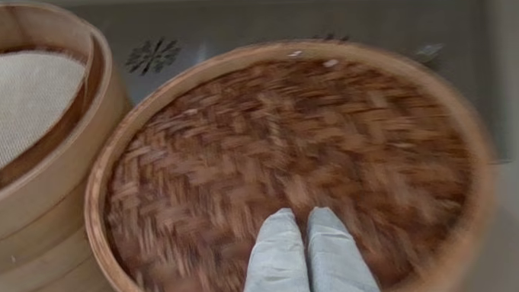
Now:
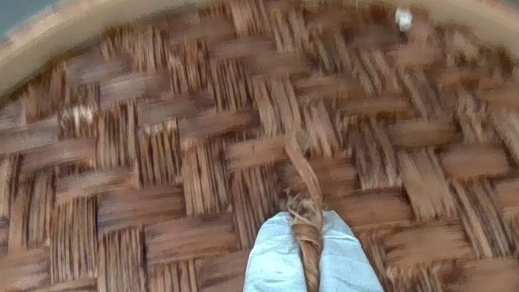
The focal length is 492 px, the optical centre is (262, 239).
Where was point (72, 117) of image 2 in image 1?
[188, 112]
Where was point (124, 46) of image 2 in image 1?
[207, 88]
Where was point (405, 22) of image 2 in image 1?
[330, 64]
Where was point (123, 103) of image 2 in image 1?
[207, 105]
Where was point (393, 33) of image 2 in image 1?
[325, 68]
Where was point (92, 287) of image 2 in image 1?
[199, 164]
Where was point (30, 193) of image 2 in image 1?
[173, 140]
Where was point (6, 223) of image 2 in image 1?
[164, 150]
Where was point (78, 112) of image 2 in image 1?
[191, 110]
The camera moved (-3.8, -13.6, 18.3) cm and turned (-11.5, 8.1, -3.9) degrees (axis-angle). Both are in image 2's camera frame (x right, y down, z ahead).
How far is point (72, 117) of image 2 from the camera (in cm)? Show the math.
Match in image 1: (188, 112)
Lens distortion: small
With the camera's turn undone = (188, 112) rotated by (11.5, -8.1, 3.9) degrees = (119, -15)
Parallax in y = -15 - 117 = -132 px
Pixels from centre = -15 - 239 = -254 px
Depth = (focal length * move down - pixels from centre * move ahead) / parallax = (492 * (-13.6) - (-254) * 18.3) / (-132) = (-6691.2 - (-4648.2)) / (-132) = -2043 / (-132) = 15.5 cm
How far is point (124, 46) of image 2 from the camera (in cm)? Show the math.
Match in image 1: (207, 88)
Lens distortion: small
With the camera's turn undone = (207, 88) rotated by (11.5, -8.1, 3.9) degrees = (142, -41)
Parallax in y = -41 - 46 = -87 px
Pixels from centre = -41 - 239 = -280 px
Depth = (focal length * move down - pixels from centre * move ahead) / parallax = (492 * (-13.6) - (-280) * 18.3) / (-87) = (-6691.2 - (-5124)) / (-87) = -1567.2 / (-87) = 18.0 cm
